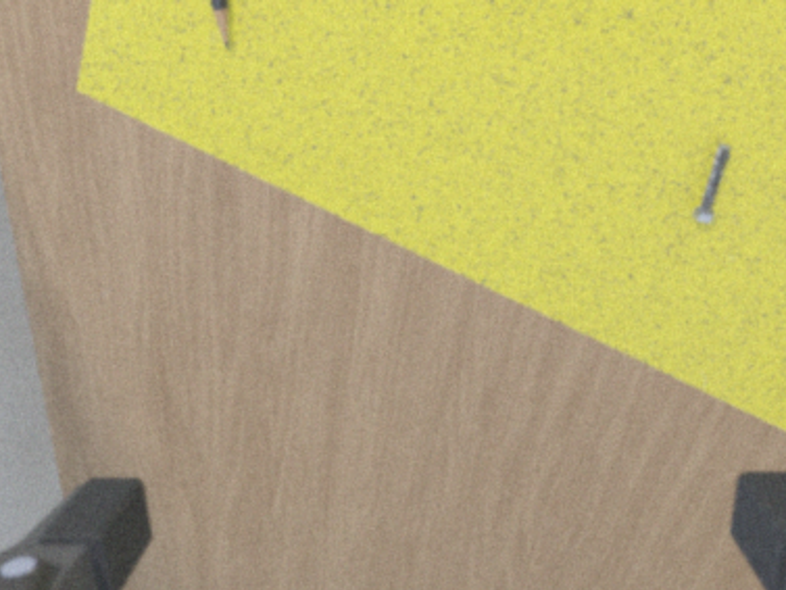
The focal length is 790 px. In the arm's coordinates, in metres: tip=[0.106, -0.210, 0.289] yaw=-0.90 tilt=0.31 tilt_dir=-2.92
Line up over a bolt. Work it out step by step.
Bolt: at (711, 186)
Spot straight below the gripper: (510, 109)
Error right in the image ≈ 0.081 m
Error up in the image ≈ -0.026 m
Image right, in the arm's axes = (cos(yaw), sin(yaw)) = (cos(-0.90), sin(-0.90)) = (0.622, -0.783)
Image up, in the arm's axes = (-sin(yaw), cos(yaw)) = (0.783, 0.622)
Move = error right × image right + error up × image up = 0.081 × (0.622, -0.783) + (-0.026) × (0.783, 0.622) = (0.030, -0.080) m
New position = tip + move = (0.106, -0.210) + (0.030, -0.080) = (0.136, -0.290) m
Length of the move = √(0.030² + (-0.080)²) = 0.085 m
Lined up before moving (within 0.02 m)? 0.085 ≥ 0.02, so no
